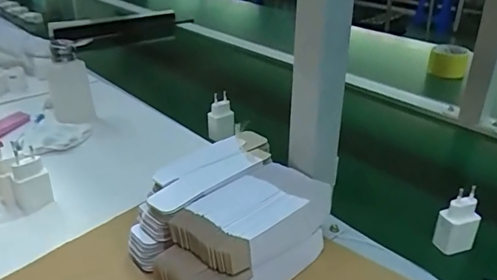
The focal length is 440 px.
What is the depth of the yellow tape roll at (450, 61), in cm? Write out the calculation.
Edge pixels: (428, 61), (467, 61)
True span: about 9.4 cm
Span in pixels = 467 - 428 = 39 px
Depth = focal length * true span / span in pixels = 440 * 9.4 / 39 = 106.1 cm
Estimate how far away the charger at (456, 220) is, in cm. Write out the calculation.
Edge pixels: (472, 185), (453, 254)
True span: about 8.1 cm
Span in pixels = sqrt((472 - 453)^2 + (254 - 185)^2) = 72 px
Depth = focal length * true span / span in pixels = 440 * 8.1 / 72 = 49.5 cm
